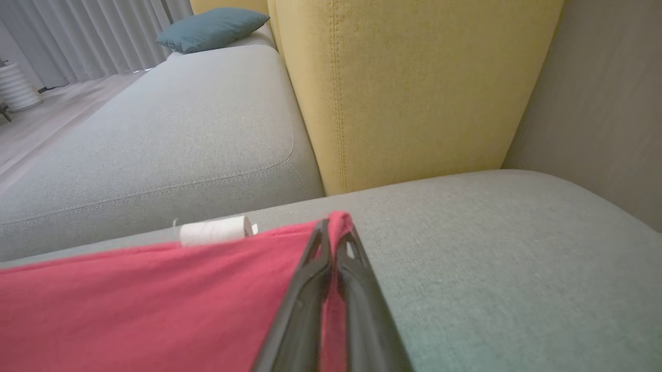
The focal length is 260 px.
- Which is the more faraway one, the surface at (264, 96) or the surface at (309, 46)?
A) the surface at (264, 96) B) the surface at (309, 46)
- A
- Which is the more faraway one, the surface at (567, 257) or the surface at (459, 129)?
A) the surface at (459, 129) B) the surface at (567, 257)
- A
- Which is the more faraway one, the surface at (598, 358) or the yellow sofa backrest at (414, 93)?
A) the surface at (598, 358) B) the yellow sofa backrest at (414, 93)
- B
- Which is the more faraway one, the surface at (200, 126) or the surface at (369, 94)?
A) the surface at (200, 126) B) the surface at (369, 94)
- A
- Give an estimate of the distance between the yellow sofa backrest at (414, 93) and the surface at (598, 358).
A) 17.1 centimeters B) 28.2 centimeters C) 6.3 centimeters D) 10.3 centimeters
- B
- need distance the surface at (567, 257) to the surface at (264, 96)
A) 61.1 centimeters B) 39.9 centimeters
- A
